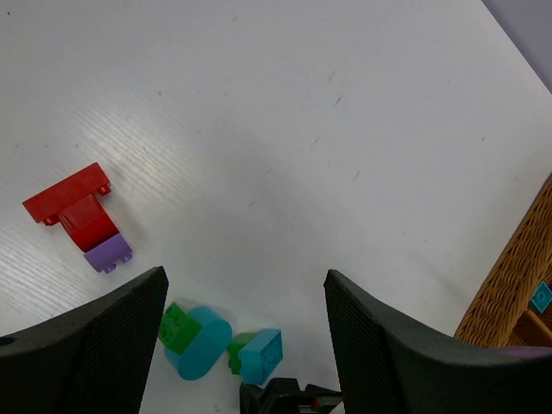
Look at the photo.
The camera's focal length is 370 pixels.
Q: Knock the teal-blue lego at pixel <261, 355> into the purple brick at pixel <103, 256>: which way does the purple brick at pixel <103, 256> go on camera, right or left? Answer in JSON.
A: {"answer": "left"}
Q: To place a cup beside the teal-blue lego at pixel <261, 355> on the side away from the purple brick at pixel <103, 256>, should it go left or right of the teal-blue lego at pixel <261, 355> in the image? Answer in JSON.
A: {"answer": "right"}
